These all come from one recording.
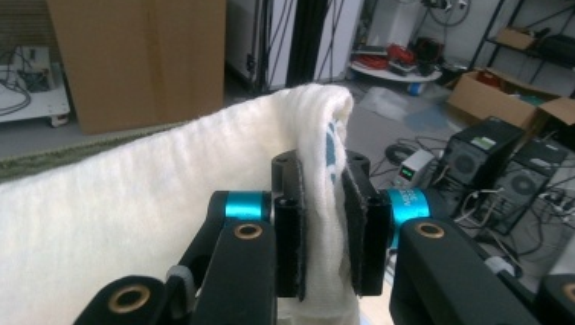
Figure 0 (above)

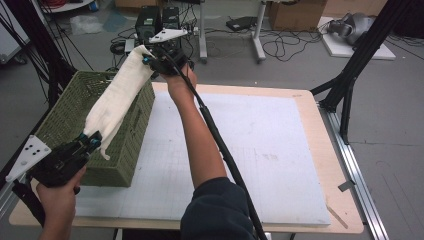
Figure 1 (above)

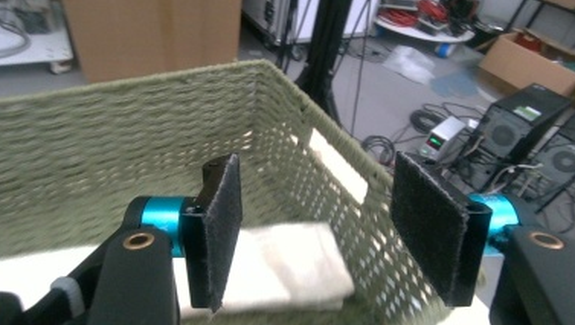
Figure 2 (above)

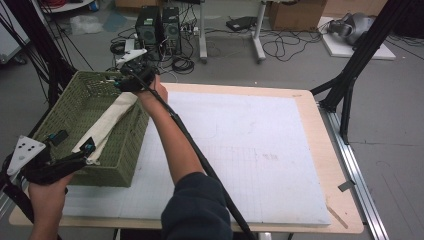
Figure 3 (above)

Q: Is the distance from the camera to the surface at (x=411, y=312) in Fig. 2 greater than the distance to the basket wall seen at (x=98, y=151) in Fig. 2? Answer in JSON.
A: {"answer": false}
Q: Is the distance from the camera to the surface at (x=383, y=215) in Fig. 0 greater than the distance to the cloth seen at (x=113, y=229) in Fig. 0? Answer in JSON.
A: {"answer": false}
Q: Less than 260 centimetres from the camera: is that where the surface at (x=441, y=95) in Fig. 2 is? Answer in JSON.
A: {"answer": true}
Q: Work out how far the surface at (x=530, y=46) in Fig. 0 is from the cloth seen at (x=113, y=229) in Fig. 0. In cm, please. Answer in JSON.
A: {"answer_cm": 295}
